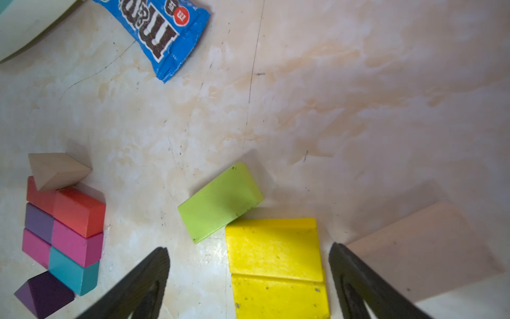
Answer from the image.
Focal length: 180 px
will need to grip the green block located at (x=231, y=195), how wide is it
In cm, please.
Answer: Somewhere near 3.0 centimeters.
